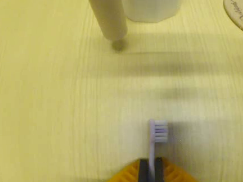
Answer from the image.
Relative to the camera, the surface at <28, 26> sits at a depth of 206 mm.
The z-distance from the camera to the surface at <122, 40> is 172 mm.
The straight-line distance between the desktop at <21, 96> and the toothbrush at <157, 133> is 146 mm.
